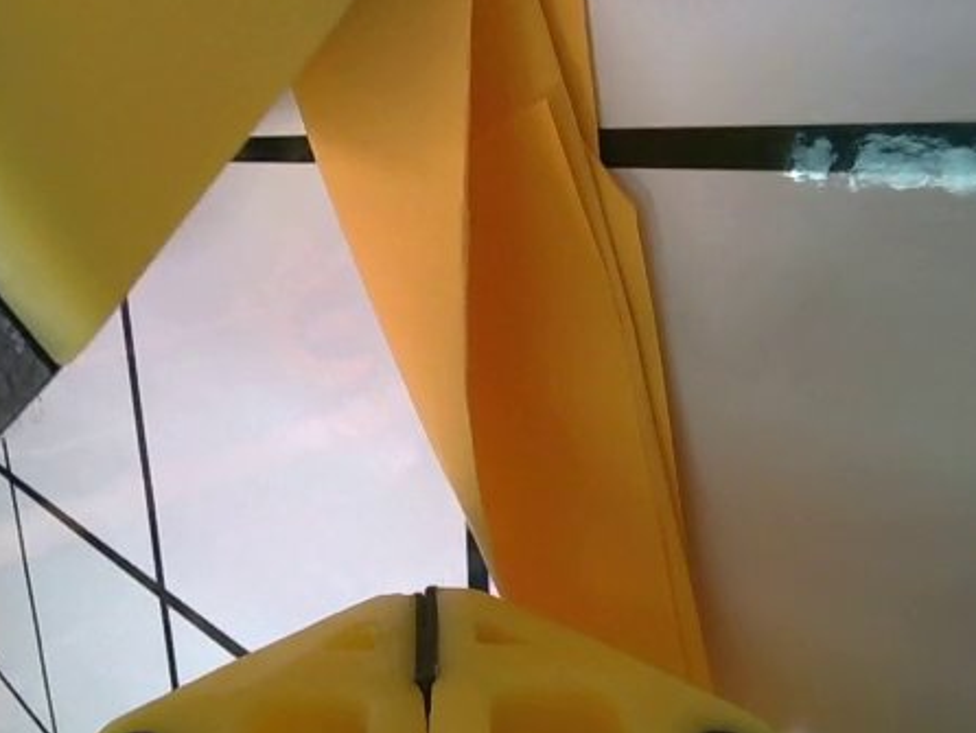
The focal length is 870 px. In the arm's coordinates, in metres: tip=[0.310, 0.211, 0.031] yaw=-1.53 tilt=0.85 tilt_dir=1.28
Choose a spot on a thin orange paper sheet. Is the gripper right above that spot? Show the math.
Thin orange paper sheet: pixel (445, 101)
Where the gripper would land: (517, 594)
Error right in the picture ≈ -0.007 m
Error up in the picture ≈ 0.057 m
Picture right, in the arm's axes = (cos(yaw), sin(yaw)) = (cos(-1.53), sin(-1.53)) = (0.041, -0.999)
Picture up, in the arm's axes = (-sin(yaw), cos(yaw)) = (0.999, 0.041)
Move = error right × picture right + error up × picture up = -0.007 × (0.041, -0.999) + 0.057 × (0.999, 0.041) = (0.057, 0.009) m
Target = tip + move = (0.310, 0.211) + (0.057, 0.009) = (0.367, 0.220) m
Length of the move = √(0.057² + 0.009²) = 0.058 m
Lined up (within 0.02 m)? 0.058 ≥ 0.02, so no
